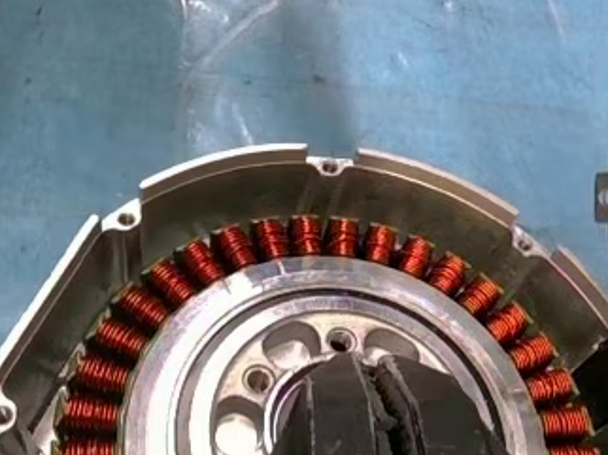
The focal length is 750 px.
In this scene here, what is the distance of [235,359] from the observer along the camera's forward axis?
4.22 inches

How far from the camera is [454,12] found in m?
0.226

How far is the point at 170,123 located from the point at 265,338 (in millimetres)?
80

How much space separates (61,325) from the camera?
108mm

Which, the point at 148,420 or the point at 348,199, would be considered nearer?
the point at 148,420

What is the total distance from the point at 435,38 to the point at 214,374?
0.142 meters

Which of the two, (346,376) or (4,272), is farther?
(4,272)

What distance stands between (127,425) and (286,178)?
0.049 metres

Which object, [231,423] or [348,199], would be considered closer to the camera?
[231,423]

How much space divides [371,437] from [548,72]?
0.169 m

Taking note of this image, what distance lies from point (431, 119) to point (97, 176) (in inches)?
3.35

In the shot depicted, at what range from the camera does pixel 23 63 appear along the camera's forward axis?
7.02 inches

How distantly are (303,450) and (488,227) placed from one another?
2.53 inches

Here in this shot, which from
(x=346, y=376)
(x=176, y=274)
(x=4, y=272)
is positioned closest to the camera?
(x=346, y=376)

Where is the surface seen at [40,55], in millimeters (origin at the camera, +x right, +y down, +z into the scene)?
(-63, -41, 181)

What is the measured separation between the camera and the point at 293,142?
17.7cm

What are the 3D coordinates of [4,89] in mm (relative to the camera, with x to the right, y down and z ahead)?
(-68, -31, 172)

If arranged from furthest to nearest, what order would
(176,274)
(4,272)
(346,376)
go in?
(4,272)
(176,274)
(346,376)

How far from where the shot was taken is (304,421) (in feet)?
0.263

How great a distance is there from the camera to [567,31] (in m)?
0.233

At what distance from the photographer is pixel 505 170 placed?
0.187 metres

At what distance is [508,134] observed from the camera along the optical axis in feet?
0.645

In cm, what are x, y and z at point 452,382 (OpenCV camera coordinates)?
(1.9, 2.0, 9.2)
